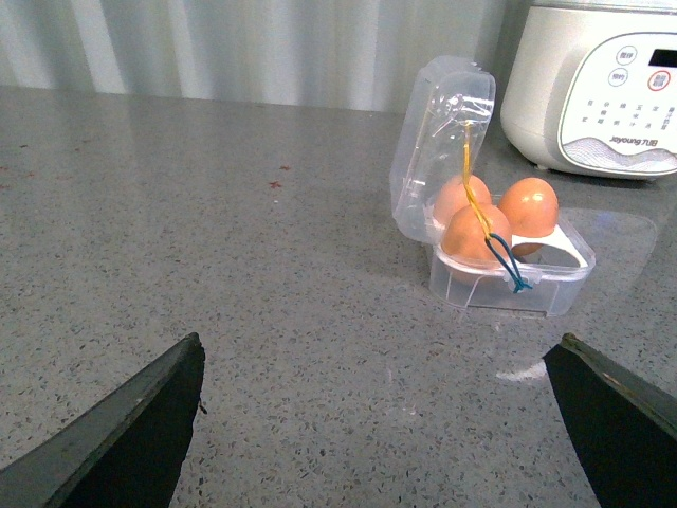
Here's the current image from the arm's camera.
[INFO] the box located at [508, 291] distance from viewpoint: 259 mm
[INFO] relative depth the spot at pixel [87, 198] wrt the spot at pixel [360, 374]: 159 mm
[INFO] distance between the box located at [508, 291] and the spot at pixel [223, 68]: 632 mm
